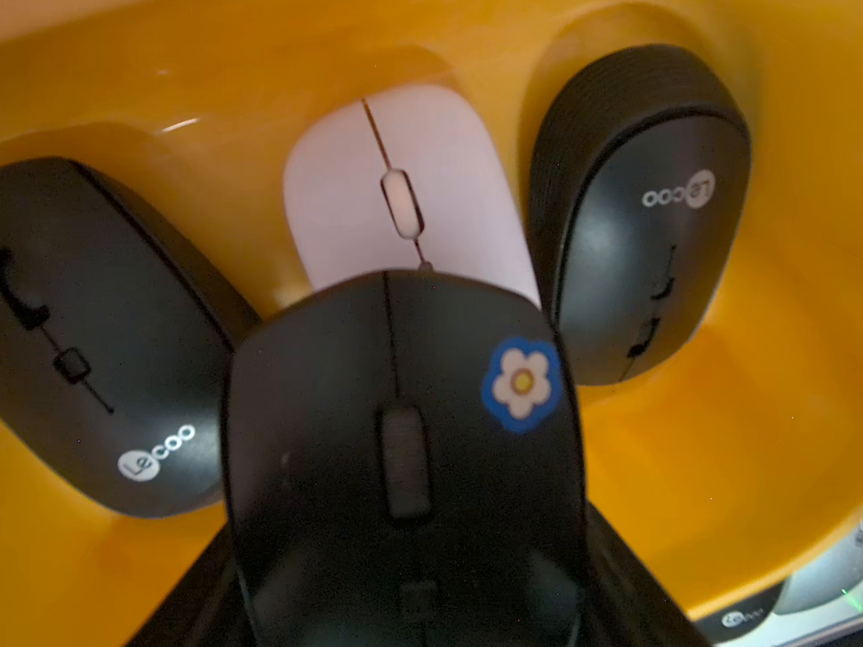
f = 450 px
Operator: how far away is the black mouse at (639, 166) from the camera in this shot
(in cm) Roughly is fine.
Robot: Around 11 centimetres.
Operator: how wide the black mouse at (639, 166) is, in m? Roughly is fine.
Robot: About 0.06 metres.
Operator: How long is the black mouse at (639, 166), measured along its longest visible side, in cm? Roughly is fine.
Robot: Estimated 9 centimetres.
